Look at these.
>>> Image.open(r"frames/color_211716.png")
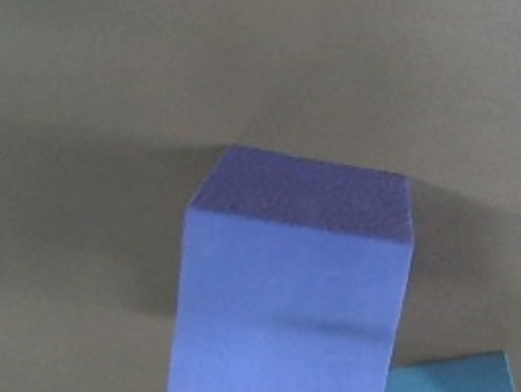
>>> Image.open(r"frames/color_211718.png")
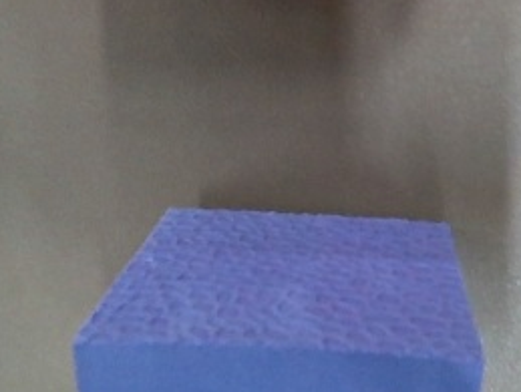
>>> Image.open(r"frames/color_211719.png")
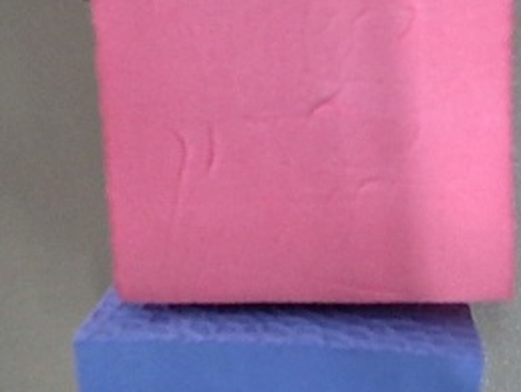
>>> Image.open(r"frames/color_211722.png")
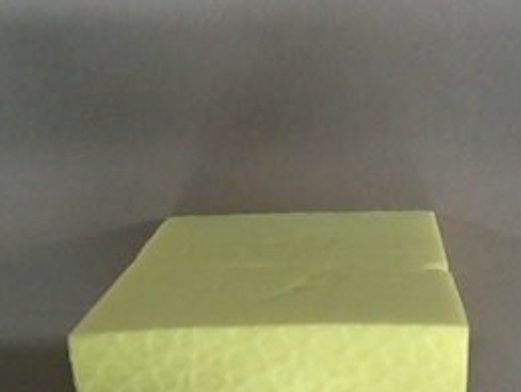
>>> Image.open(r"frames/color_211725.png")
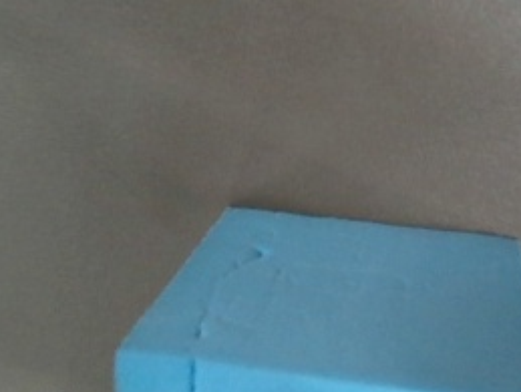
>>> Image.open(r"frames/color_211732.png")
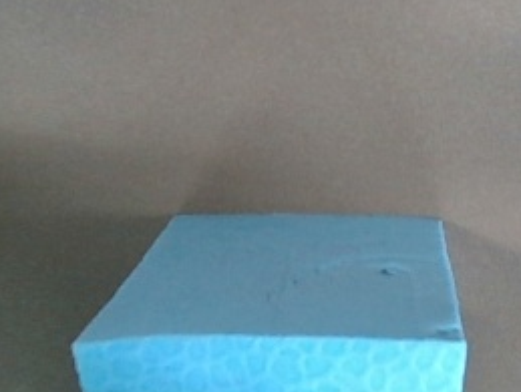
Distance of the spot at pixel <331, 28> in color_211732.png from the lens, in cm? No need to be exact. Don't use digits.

Sixteen centimetres

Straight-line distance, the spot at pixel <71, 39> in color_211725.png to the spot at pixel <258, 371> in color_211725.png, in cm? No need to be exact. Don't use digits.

Eight centimetres

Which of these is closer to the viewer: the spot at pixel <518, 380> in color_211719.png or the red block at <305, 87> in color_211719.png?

The red block at <305, 87> in color_211719.png

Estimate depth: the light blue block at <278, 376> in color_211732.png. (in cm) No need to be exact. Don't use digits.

Twelve centimetres

